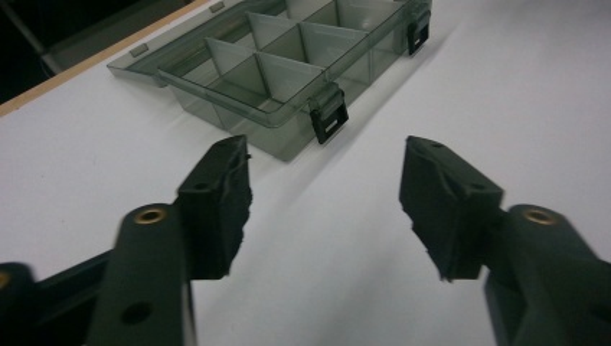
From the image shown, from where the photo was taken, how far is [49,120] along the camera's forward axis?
301 millimetres

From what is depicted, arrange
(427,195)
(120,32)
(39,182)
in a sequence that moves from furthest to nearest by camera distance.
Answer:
(120,32) > (39,182) > (427,195)

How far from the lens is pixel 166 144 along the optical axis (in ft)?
0.79

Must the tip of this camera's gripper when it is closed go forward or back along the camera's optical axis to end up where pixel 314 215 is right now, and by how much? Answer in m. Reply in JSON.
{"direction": "forward", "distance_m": 0.063}

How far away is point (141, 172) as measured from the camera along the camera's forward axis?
22.3cm

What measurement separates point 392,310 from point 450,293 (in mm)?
25

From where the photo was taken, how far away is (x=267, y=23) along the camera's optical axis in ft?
0.89

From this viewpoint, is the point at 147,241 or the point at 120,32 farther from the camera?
the point at 120,32

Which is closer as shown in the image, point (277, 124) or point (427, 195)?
point (427, 195)

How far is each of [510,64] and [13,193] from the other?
382 millimetres

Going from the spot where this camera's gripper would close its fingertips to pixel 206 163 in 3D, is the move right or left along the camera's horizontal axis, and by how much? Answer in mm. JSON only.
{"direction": "left", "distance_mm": 33}

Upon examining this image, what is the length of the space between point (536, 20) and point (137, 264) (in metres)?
0.33

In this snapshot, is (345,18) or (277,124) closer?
(277,124)

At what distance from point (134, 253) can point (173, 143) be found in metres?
0.19

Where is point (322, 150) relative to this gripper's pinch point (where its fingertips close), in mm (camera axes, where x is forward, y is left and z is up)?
(95, -6, 10)

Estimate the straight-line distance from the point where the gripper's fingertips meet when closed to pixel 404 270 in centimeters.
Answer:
7.2

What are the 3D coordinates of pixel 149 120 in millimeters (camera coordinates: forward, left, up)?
(268, 135, 45)

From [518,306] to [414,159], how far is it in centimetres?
4.6

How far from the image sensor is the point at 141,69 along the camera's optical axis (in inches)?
12.90

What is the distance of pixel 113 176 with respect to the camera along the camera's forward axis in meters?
0.23

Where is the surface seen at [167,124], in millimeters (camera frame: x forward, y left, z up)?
(258, 114, 40)

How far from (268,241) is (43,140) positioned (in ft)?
0.83

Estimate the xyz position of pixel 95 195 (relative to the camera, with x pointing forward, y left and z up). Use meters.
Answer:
(0.215, 0.145, -0.015)

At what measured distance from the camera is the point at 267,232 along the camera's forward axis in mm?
169

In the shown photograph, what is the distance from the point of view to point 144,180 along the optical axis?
0.22 m

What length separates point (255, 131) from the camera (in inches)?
7.76

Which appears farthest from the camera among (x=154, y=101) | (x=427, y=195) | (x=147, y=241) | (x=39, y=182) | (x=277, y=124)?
(x=154, y=101)
